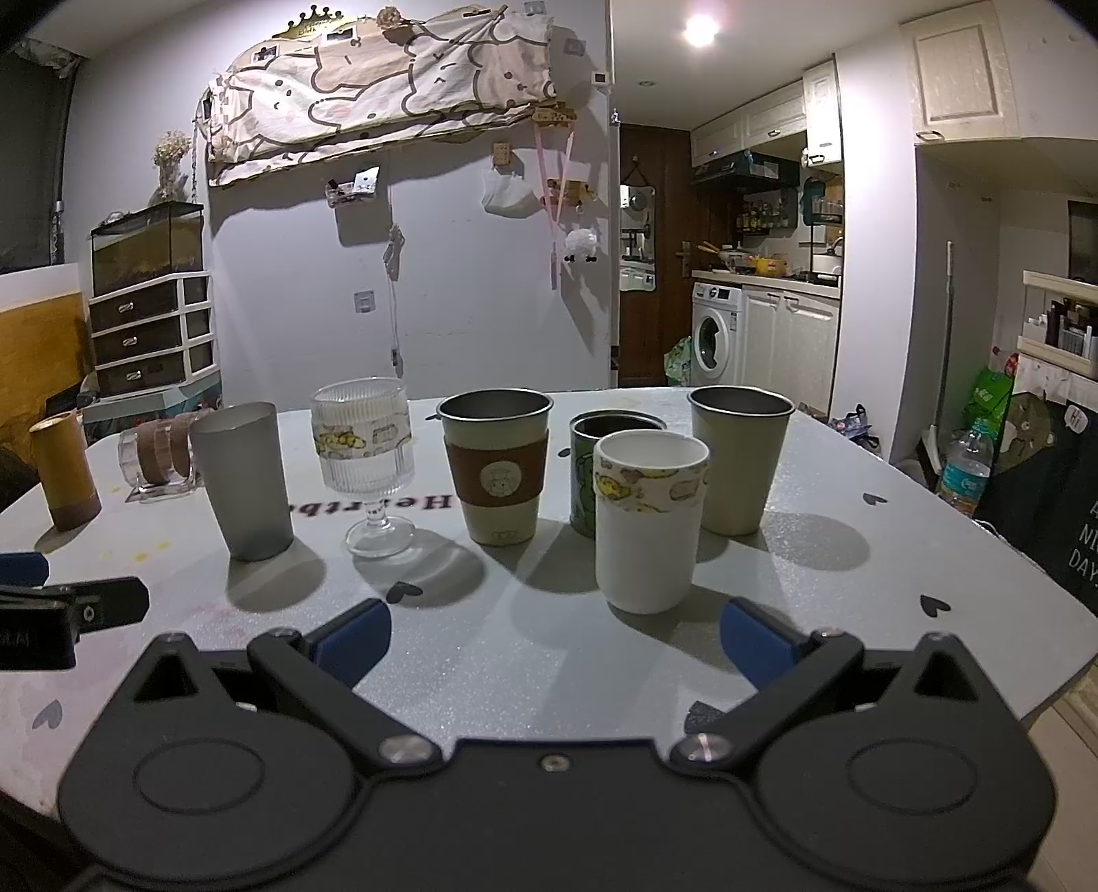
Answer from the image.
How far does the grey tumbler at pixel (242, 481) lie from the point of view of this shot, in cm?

32 cm.

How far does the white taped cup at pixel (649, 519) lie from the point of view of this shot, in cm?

26 cm.

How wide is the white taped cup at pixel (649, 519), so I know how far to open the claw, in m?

0.06 m.

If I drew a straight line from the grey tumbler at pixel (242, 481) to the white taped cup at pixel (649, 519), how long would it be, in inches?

11 in.

